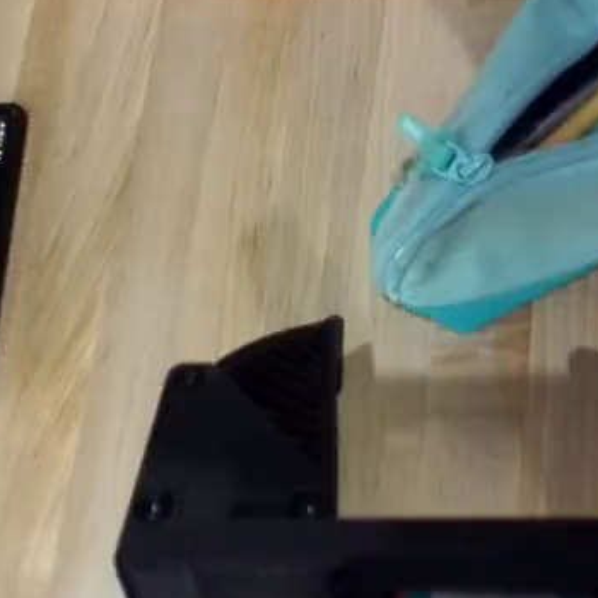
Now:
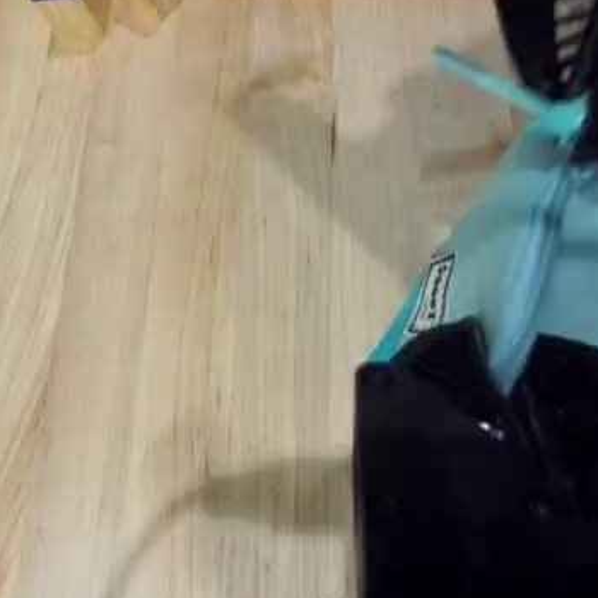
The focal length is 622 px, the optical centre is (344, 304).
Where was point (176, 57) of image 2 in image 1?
out of view
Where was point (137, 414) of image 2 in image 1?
[202, 193]
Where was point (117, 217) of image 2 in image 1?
[195, 27]
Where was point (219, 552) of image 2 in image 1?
[259, 303]
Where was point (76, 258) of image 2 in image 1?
[159, 61]
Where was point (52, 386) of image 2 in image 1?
[135, 166]
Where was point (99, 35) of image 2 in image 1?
out of view
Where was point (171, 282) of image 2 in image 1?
[237, 86]
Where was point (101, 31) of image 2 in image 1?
out of view
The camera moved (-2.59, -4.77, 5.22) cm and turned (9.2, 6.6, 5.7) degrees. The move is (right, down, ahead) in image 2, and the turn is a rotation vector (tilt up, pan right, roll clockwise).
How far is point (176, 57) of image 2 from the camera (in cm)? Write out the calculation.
In image 1: out of view, so can't triangulate
Depth by eye ≈ 35.6 cm
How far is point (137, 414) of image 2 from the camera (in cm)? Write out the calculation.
In image 1: (202, 193)
Lens distortion: small
With the camera's turn undone = (202, 193) rotated by (-9.2, -6.6, -5.7) degrees = (121, 310)
Disparity in y = 310 - 414 = -104 px
Pixels from centre = 310 - 304 = 6 px
Depth = (focal length · move down - pixels from centre · move ahead) / disparity = (622 · (-4.77) - 6 · 5.22) / (-104) = (-2966.94 - 31.32) / (-104) = -2998.26 / (-104) = 28.8 cm
